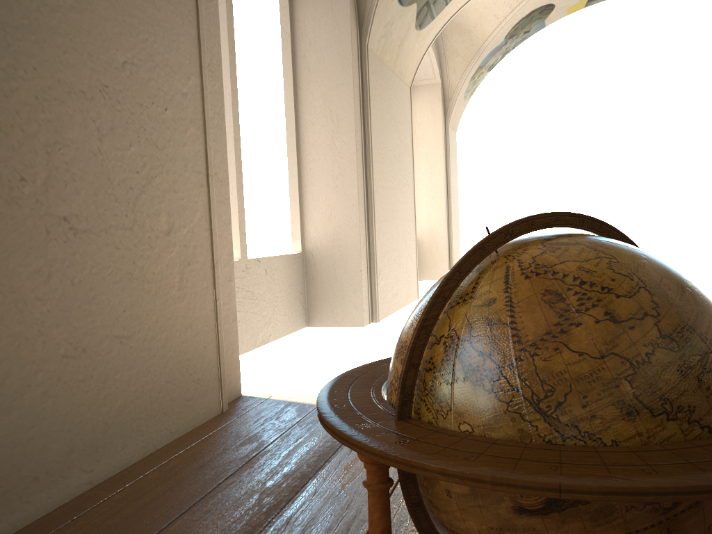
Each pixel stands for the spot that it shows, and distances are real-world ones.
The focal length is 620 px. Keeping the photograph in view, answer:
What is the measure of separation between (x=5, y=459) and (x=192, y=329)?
5.72 feet

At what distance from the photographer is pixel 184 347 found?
14.8 ft

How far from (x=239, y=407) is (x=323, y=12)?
6268 mm

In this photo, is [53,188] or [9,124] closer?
[9,124]

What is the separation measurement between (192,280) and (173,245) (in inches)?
13.5

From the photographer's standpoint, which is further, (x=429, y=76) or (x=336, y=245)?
(x=429, y=76)

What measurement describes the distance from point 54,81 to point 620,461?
11.2 feet

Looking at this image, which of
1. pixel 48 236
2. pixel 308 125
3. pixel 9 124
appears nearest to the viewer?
pixel 9 124

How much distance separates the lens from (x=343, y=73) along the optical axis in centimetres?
893

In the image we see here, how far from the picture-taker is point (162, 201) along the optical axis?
4.30 metres

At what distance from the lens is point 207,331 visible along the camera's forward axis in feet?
15.8

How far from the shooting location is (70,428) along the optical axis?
11.3ft

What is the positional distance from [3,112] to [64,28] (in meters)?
0.71

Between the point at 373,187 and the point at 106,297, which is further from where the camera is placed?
the point at 373,187

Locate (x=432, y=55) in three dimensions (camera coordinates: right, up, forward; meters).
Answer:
(1.92, 5.60, 15.42)

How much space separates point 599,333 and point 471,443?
34 cm

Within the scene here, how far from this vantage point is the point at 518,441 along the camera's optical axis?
48.7 inches

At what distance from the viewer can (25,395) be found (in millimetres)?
3146

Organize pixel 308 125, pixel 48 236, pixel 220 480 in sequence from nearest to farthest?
pixel 48 236, pixel 220 480, pixel 308 125

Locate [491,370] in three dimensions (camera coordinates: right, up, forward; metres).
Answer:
(0.28, -0.19, 1.29)

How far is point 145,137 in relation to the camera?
163 inches

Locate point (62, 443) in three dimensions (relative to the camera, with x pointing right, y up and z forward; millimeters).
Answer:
(-1608, -903, 3382)

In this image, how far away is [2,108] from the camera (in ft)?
10.00
